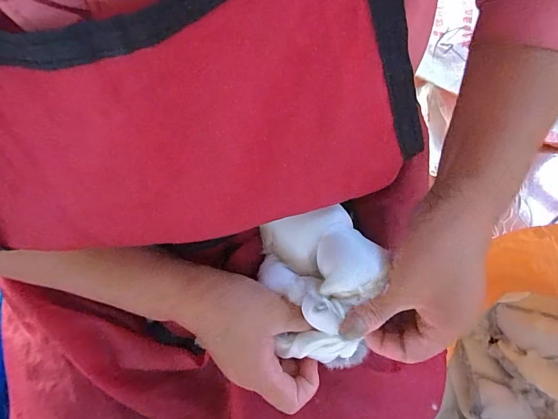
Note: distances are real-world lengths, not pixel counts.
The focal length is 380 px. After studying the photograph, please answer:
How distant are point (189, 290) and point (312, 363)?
11.1 cm

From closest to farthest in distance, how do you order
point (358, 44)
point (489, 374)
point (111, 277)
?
point (358, 44), point (111, 277), point (489, 374)

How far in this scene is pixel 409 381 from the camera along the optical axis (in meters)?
0.348

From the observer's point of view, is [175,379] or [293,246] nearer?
[293,246]

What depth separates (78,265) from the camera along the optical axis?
0.907 ft

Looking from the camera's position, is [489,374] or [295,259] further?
[489,374]

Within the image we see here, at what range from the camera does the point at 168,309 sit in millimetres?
276

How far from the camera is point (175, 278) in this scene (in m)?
0.274

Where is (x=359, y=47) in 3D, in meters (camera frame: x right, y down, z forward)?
(0.034, -0.068, 0.157)

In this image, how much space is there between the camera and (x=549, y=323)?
592 mm

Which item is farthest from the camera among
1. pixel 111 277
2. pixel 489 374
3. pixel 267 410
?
pixel 489 374

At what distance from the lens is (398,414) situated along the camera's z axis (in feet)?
1.139

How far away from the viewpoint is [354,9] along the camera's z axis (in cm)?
14.6

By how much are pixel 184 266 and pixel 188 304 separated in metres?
0.027

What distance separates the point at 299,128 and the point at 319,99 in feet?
0.064

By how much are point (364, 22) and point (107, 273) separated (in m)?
0.235

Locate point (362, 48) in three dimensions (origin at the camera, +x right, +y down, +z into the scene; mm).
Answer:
(35, -67, 157)

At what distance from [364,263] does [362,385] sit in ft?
0.417

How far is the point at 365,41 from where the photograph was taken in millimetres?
155

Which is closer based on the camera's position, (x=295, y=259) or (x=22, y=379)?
(x=295, y=259)

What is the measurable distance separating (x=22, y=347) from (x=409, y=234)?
36.9cm

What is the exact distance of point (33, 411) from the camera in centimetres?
34.8

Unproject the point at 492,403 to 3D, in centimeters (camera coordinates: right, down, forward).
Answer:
(32.1, 29.2, 55.1)
